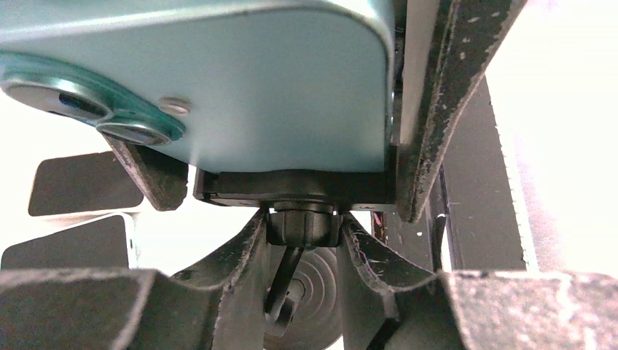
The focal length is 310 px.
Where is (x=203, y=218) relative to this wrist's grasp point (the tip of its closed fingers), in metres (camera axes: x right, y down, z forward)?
(-0.111, 0.027, 0.182)

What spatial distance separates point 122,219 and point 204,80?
0.33 meters

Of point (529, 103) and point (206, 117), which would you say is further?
point (529, 103)

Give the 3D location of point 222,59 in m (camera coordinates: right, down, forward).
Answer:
(-0.016, -0.021, 0.055)

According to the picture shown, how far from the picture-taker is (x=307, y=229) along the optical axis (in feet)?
0.39

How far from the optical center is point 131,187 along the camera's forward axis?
1.122 feet

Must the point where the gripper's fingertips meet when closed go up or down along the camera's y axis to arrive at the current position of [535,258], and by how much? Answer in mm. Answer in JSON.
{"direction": "down", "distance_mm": 55}

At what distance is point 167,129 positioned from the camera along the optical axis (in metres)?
0.08

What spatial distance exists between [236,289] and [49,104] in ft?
0.17

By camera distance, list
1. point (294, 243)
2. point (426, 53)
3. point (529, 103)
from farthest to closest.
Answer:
1. point (529, 103)
2. point (294, 243)
3. point (426, 53)

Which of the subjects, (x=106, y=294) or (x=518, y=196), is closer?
(x=106, y=294)

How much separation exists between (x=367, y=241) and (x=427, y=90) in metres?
0.05

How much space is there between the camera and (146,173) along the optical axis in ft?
0.32

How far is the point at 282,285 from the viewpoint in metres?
0.12

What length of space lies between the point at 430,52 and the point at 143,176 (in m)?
0.09

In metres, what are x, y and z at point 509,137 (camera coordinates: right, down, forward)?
(0.197, -0.038, 0.309)

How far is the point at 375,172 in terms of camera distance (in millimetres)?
112

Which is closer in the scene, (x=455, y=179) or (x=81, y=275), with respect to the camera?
(x=81, y=275)

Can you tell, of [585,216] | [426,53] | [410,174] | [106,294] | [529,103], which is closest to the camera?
[106,294]

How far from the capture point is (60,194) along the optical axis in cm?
35.3

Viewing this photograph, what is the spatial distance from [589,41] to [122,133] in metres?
0.45

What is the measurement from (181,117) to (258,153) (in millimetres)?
29

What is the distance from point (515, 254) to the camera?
0.28 meters

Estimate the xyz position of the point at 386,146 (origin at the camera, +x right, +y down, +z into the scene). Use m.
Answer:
(0.022, -0.009, 0.091)

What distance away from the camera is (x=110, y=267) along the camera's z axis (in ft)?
1.06

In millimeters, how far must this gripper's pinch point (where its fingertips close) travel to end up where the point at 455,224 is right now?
198

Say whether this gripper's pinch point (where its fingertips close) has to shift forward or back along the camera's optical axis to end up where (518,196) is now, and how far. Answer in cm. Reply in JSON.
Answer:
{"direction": "forward", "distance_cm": 14.2}
